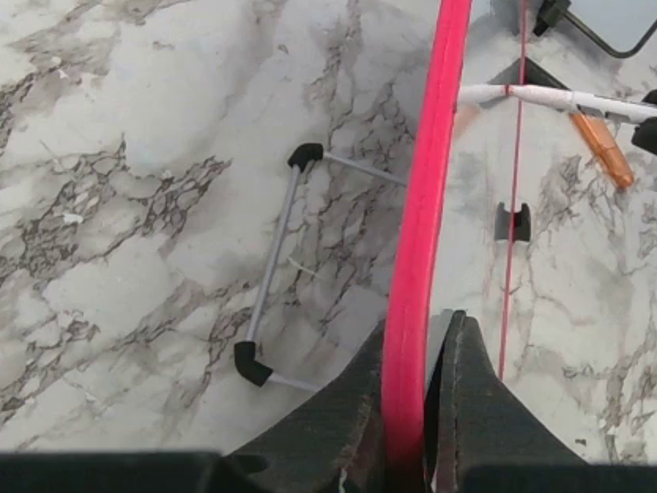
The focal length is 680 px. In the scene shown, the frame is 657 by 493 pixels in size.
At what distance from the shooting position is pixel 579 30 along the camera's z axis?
25.36 inches

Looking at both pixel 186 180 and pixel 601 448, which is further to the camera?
pixel 601 448

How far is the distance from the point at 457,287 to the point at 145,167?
0.199m

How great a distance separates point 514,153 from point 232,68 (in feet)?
0.732

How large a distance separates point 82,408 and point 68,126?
0.148m

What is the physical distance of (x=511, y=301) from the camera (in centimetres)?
45.6

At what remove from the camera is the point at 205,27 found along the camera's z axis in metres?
0.449

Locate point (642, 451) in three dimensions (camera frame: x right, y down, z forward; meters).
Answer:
(0.220, 0.145, 0.448)

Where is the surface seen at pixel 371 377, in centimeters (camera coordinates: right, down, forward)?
(0.7, 2.1, 10.8)

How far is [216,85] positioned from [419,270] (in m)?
0.358

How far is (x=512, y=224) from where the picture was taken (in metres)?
0.487

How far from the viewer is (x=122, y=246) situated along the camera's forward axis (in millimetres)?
366

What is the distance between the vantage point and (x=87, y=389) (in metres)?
0.331

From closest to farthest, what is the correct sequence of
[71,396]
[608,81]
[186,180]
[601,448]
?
[71,396] < [186,180] < [601,448] < [608,81]

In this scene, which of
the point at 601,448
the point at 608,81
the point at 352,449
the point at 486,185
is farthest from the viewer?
the point at 608,81

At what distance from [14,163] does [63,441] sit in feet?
0.454

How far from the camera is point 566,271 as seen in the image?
1.613ft

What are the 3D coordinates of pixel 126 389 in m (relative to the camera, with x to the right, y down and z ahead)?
(-0.091, 0.067, 0.337)

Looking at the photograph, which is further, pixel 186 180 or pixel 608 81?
pixel 608 81

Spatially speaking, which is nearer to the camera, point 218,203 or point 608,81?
point 218,203

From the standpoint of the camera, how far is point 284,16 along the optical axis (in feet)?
1.584

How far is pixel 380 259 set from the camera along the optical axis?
0.426 m

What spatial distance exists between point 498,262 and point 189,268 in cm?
21.0
